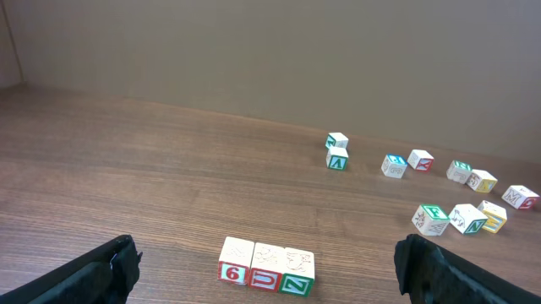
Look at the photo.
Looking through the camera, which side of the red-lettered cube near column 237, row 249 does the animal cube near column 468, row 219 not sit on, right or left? Left
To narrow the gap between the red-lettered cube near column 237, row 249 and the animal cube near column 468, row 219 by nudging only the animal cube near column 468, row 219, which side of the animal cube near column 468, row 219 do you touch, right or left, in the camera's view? Right
